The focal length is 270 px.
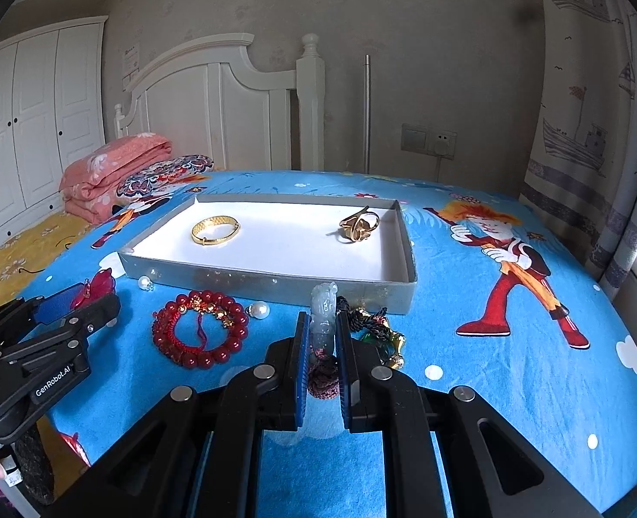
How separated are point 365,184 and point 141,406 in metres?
0.48

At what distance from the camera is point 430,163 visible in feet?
2.51

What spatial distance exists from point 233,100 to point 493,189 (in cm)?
101.2

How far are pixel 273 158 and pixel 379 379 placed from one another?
993 mm

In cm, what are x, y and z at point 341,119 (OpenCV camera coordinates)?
(7.6, -47.3, 81.9)

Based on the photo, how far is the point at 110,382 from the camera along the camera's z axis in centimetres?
13.8

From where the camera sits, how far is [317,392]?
0.343ft

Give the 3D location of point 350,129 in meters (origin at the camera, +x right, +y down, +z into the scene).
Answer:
(0.108, -0.436, 0.823)

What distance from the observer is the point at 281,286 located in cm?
20.4

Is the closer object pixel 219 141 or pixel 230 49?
pixel 230 49

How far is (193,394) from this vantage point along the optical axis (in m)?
0.06

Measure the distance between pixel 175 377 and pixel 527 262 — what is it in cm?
38.4

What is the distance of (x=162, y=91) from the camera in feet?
3.30

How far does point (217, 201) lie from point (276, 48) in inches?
31.55

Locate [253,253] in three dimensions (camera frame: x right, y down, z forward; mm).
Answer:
(-70, -6, 283)

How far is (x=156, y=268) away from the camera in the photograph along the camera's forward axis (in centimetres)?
22.4

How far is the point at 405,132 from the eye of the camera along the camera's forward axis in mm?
750

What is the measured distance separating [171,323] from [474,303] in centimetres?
26.2

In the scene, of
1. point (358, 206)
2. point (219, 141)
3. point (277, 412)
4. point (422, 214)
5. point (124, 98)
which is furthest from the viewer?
point (124, 98)

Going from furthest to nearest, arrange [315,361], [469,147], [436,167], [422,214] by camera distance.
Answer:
[436,167]
[469,147]
[422,214]
[315,361]

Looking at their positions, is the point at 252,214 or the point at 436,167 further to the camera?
the point at 436,167

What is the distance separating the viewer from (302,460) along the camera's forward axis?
0.366ft
